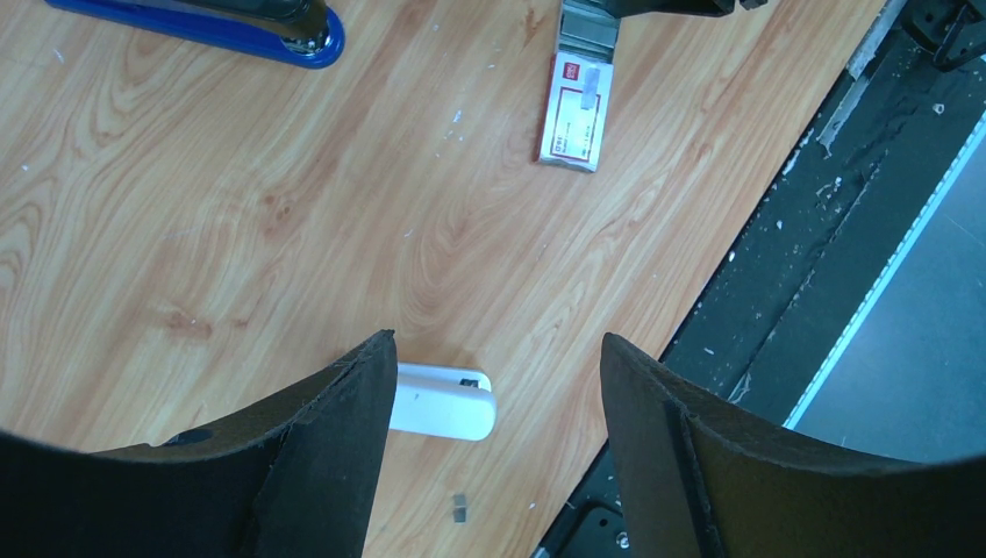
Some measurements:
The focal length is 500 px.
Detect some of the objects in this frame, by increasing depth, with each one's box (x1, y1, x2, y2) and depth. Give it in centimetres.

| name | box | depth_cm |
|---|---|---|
| blue metal stand | [47, 0, 344, 69] | 27.8 |
| white plastic device | [390, 363, 496, 441] | 28.9 |

